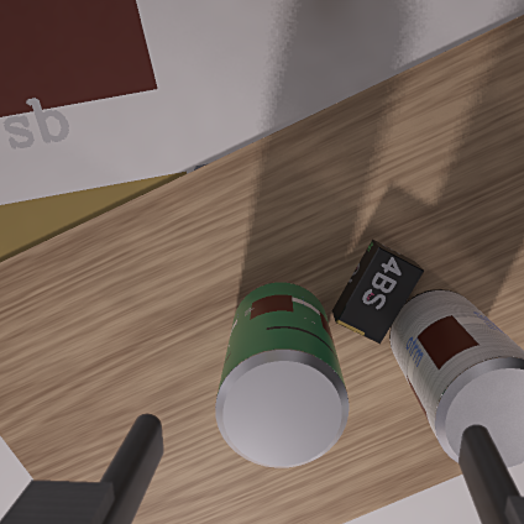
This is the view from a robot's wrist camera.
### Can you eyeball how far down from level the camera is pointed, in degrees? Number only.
76

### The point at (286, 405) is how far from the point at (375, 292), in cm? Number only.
11.6

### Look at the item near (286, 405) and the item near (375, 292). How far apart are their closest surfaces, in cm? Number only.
0.5

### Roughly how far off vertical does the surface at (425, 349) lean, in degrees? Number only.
0

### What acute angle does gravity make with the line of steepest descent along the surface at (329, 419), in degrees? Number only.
90

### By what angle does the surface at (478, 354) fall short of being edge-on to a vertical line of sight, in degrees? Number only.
0

